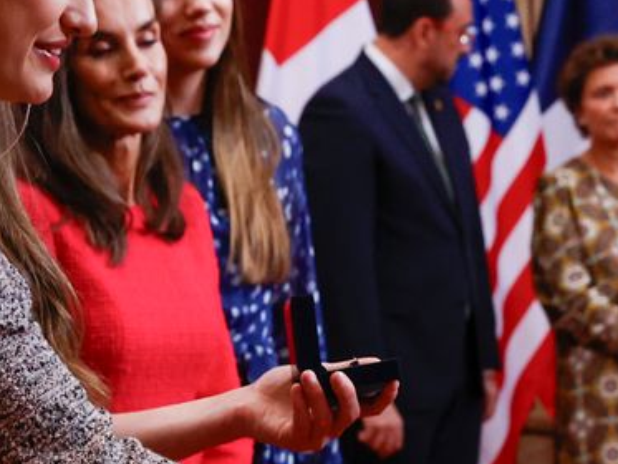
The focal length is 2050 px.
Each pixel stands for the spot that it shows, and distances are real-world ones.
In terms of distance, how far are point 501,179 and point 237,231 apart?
7.00 ft

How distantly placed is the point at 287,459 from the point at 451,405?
1414 millimetres

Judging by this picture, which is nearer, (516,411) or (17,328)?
(17,328)

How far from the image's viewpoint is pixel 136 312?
277 centimetres

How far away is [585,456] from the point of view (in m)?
5.20

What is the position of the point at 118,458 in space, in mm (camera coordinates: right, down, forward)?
(-158, 188, 1726)

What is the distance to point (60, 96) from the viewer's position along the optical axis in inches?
117

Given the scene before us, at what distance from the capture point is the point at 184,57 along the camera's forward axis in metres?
3.60

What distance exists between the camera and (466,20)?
203 inches

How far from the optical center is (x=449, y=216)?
16.7 feet

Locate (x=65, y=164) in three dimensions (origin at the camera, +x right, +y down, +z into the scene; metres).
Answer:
(-0.34, -0.09, 2.88)

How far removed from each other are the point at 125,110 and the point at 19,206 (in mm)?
525

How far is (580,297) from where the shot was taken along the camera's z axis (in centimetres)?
515

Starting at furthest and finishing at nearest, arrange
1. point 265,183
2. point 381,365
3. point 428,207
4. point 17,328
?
point 428,207 → point 265,183 → point 381,365 → point 17,328

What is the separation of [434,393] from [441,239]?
0.38m

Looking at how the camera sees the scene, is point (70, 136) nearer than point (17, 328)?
No

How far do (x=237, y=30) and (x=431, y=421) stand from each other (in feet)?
5.41

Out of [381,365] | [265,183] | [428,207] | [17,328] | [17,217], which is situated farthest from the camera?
[428,207]

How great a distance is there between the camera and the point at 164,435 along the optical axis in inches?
87.5

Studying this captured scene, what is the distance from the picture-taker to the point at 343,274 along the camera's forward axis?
4.84 metres

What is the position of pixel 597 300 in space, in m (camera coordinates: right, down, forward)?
(0.72, 0.17, 5.12)

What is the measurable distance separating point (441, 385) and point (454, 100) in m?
0.86
